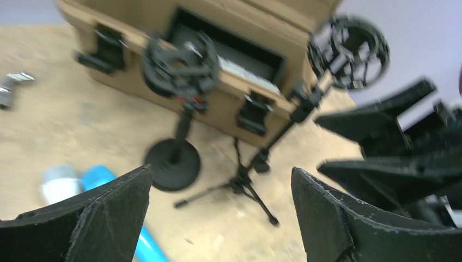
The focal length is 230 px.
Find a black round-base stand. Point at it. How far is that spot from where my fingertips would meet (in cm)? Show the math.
Where the fingertips would meet: at (221, 171), depth ≈ 14.8 cm
Black round-base stand: at (172, 158), depth ≈ 41.7 cm
Forward = object depth − fingertip depth = 41.7 − 14.8 = 26.9 cm
Right of the fingertips ≈ -10.3 cm
Down from the fingertips ≈ 2.0 cm
Total distance = √(forward² + right² + down²) = √(26.9² + (-10.3)² + 2.0²) = 28.9 cm
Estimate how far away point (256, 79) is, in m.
0.436
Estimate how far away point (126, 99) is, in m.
0.492
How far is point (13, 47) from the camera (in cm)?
46.8
